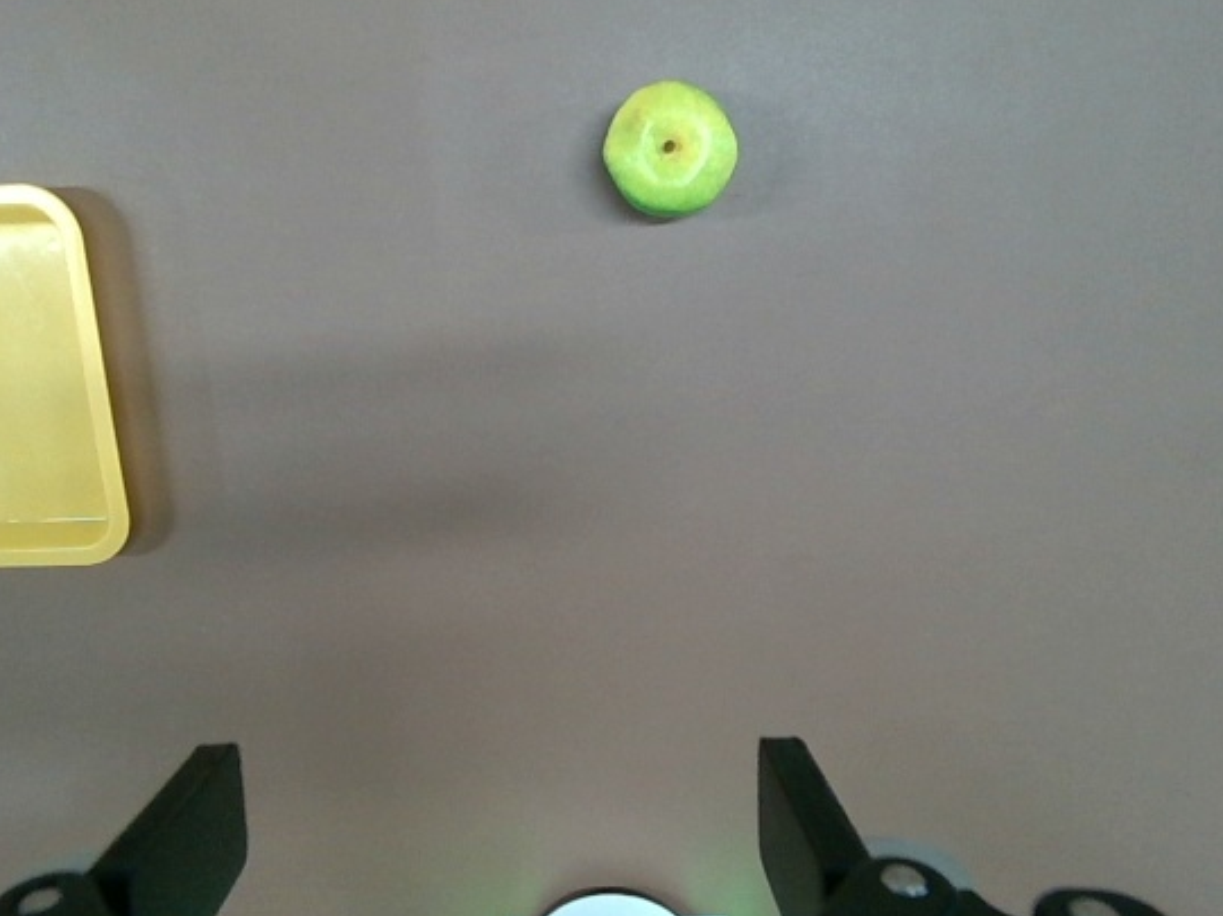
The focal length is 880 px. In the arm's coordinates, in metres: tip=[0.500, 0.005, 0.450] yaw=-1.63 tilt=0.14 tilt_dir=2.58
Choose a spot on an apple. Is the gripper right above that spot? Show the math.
Apple: at (672, 148)
Going straight down, the gripper lands at: (581, 368)
Error right in the image ~ 0.057 m
Error up in the image ~ 0.140 m
Image right, in the arm's axes = (cos(yaw), sin(yaw)) = (cos(-1.63), sin(-1.63)) = (-0.059, -0.998)
Image up, in the arm's axes = (-sin(yaw), cos(yaw)) = (0.998, -0.059)
Move = error right * image right + error up * image up = 0.057 * (-0.059, -0.998) + 0.140 * (0.998, -0.059) = (0.136, -0.065) m
Target = tip + move = (0.500, 0.005) + (0.136, -0.065) = (0.636, -0.060) m
Distance to move = sqrt(0.136**2 + (-0.065)**2) = 0.151 m
Lined up (within 0.02 m)? 0.151 >= 0.02, so no
